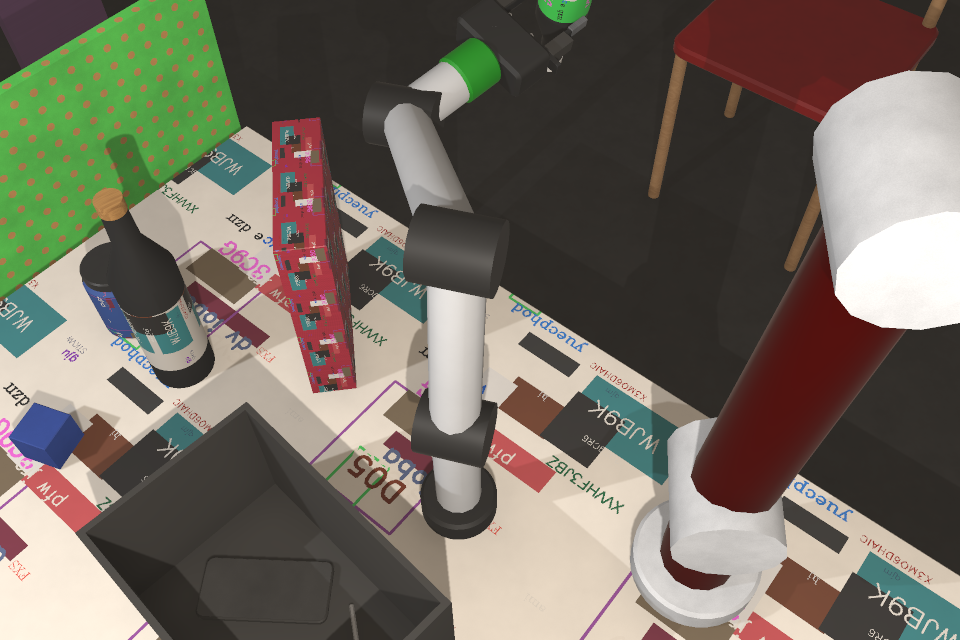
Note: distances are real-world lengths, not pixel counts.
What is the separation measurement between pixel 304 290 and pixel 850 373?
0.575 m

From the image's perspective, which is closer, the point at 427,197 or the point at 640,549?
the point at 427,197

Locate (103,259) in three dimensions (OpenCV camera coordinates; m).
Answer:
(-0.462, -0.074, 1.149)

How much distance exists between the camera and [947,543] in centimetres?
180.6

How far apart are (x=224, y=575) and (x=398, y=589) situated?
0.692 ft

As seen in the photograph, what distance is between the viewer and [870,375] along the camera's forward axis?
25.69 inches

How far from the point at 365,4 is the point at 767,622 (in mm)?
2332

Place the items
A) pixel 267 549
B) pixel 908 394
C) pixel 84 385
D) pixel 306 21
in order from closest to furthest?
pixel 267 549, pixel 84 385, pixel 908 394, pixel 306 21

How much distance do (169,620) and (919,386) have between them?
1.645m

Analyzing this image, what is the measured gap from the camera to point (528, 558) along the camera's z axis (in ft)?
3.400

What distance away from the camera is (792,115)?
252.8 cm

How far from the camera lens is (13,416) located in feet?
3.767

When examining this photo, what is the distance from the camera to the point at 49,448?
107.3cm

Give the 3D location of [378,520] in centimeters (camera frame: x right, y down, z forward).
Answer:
(-11.5, 22.8, 106.4)

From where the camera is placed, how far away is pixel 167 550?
39.39 inches

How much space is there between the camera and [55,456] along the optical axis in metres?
1.088

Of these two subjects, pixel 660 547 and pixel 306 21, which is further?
pixel 306 21
